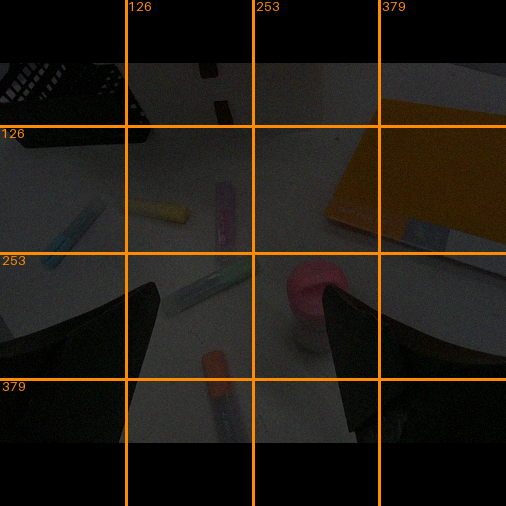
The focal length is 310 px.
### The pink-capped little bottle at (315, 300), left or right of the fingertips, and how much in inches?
1.8 right

